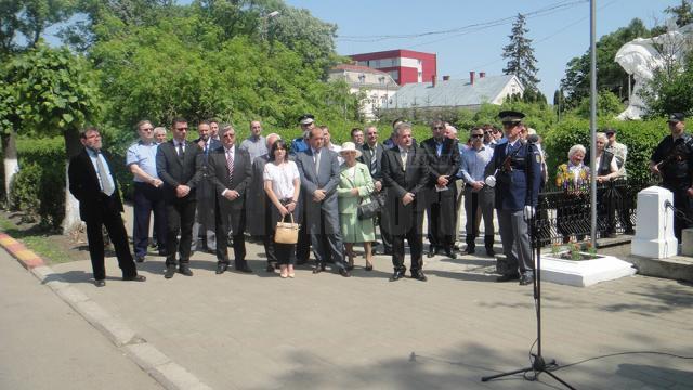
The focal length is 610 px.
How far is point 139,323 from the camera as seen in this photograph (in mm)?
6363

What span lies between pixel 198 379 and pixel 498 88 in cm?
7617

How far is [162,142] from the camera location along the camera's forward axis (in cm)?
941

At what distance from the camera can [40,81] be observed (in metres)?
10.4

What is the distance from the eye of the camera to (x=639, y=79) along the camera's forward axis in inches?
1034

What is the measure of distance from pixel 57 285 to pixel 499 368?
601 centimetres

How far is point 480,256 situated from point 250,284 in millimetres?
3815

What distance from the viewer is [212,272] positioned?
878 centimetres

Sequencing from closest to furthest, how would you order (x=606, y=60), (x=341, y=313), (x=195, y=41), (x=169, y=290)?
(x=341, y=313), (x=169, y=290), (x=195, y=41), (x=606, y=60)

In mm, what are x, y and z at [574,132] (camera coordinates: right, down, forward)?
(4379, -1196, 11734)

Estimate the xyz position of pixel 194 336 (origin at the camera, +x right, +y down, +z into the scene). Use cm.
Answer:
(-146, 136, 587)

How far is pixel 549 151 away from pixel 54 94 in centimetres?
945

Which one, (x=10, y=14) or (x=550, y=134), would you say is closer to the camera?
(x=550, y=134)

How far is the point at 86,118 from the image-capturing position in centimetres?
1091

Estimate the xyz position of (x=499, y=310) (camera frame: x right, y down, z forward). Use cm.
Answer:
(164, 123, 654)

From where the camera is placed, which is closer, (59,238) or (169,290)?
(169,290)

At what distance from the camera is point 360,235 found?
28.5 ft

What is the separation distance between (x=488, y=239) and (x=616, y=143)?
2.76 m

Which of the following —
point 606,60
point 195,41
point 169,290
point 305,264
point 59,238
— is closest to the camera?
point 169,290

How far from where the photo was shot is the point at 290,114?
24312mm

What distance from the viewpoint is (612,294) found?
7094 millimetres

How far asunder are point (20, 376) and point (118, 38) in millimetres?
18670

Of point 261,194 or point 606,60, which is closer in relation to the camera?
point 261,194
